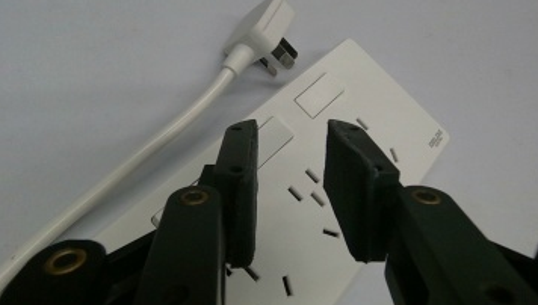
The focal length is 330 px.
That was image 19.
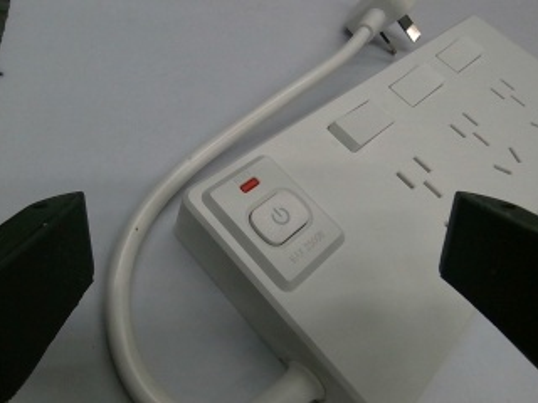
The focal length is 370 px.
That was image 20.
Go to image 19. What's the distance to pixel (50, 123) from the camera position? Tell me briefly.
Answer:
Around 15.4 centimetres.
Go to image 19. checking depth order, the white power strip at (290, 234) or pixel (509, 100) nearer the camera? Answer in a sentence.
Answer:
The white power strip at (290, 234) is closest.
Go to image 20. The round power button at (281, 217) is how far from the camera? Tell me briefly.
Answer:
Around 11.3 centimetres.
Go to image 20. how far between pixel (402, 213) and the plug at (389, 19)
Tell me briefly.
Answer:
Approximately 12.1 centimetres.
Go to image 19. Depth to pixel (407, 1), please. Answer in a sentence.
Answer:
It's about 25.8 centimetres away.
